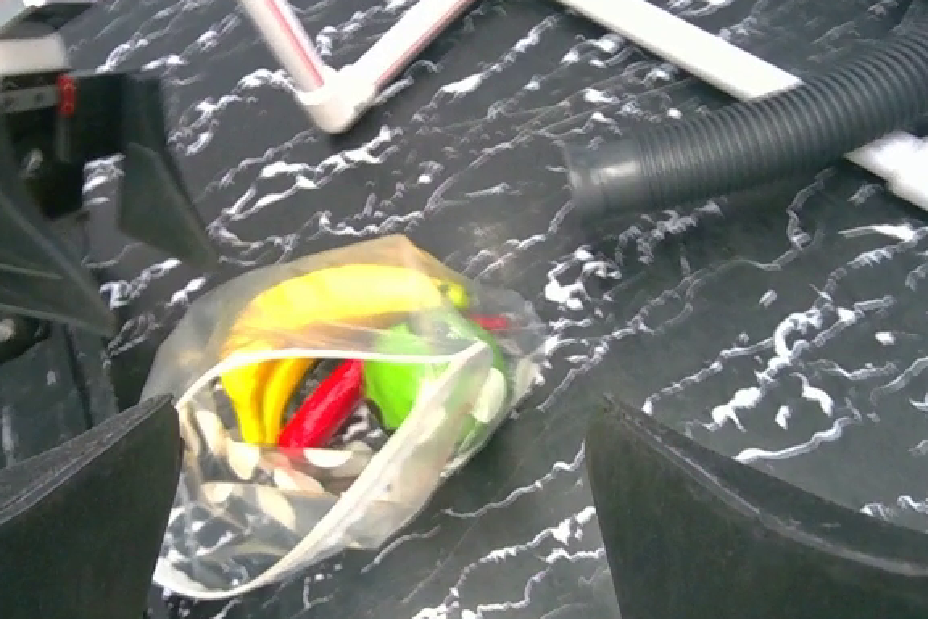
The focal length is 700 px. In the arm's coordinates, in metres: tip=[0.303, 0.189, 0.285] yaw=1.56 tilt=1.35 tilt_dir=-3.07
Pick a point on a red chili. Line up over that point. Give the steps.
Red chili: pixel (326, 411)
Where the gripper would land: (540, 563)
Offset right in the image ≈ -0.118 m
Offset up in the image ≈ 0.091 m
Image right, in the arm's axes = (cos(yaw), sin(yaw)) = (cos(1.56), sin(1.56)) = (0.011, 1.000)
Image up, in the arm's axes = (-sin(yaw), cos(yaw)) = (-1.000, 0.011)
Move = offset right × image right + offset up × image up = -0.118 × (0.011, 1.000) + 0.091 × (-1.000, 0.011) = (-0.092, -0.117) m
Target = tip + move = (0.303, 0.189) + (-0.092, -0.117) = (0.211, 0.072) m
Distance to move = √((-0.092)² + (-0.117)²) = 0.149 m
Lined up to begin with (within 0.02 m)? 0.149 ≥ 0.02, so no
